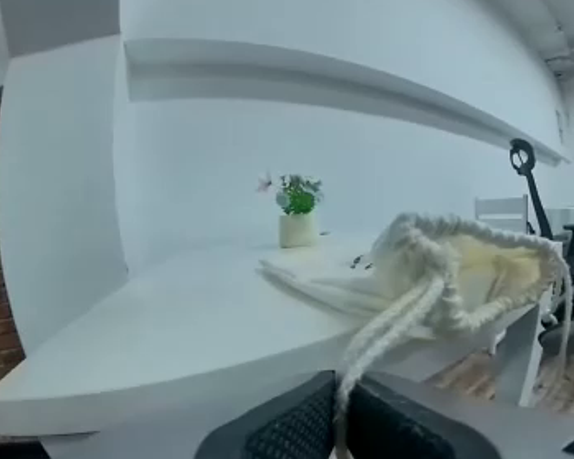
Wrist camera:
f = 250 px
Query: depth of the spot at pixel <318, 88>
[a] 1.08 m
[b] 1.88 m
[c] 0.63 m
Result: [a] 1.08 m
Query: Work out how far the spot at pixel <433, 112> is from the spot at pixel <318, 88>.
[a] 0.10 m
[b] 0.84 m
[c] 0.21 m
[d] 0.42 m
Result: [b] 0.84 m
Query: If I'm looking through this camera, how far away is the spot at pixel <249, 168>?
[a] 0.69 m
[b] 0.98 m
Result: [b] 0.98 m
